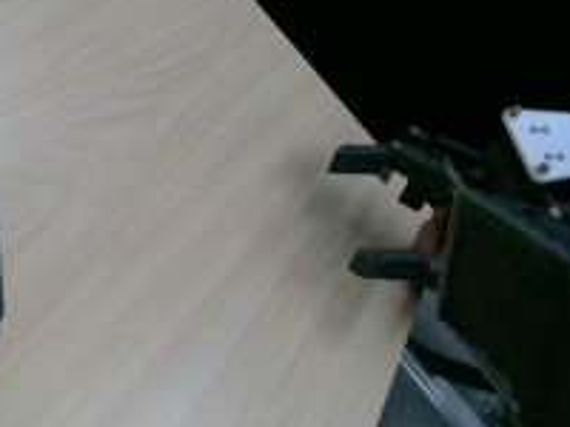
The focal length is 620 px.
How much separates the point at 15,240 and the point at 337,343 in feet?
0.729

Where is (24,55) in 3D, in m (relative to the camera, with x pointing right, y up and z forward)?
(-0.151, 0.092, 0.336)

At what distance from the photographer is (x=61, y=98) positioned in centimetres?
34.2

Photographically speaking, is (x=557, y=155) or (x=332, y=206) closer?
(x=557, y=155)

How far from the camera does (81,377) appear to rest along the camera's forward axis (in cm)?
27.3

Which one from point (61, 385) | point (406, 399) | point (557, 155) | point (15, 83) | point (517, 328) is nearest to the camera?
point (517, 328)

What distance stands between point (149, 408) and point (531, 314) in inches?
9.41

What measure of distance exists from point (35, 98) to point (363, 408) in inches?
10.77

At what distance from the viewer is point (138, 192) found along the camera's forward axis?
13.81 inches

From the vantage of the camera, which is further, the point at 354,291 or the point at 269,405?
the point at 354,291

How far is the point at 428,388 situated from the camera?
1.821m

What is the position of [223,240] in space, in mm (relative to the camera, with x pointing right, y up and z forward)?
(-39, -17, 383)

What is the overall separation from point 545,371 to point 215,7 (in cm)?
47.4

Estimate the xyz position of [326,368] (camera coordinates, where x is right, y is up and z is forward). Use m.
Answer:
(0.023, -0.095, 0.396)

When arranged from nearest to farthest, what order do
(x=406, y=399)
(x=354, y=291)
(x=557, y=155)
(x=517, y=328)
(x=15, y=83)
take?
1. (x=517, y=328)
2. (x=15, y=83)
3. (x=557, y=155)
4. (x=354, y=291)
5. (x=406, y=399)

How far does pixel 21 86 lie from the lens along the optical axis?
324mm

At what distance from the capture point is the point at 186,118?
415 mm

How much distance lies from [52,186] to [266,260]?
0.494ft

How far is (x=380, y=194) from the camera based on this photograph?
1.796ft

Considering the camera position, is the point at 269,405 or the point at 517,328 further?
the point at 269,405

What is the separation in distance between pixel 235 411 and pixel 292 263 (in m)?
0.120

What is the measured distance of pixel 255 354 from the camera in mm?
358

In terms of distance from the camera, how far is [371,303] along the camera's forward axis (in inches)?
18.26
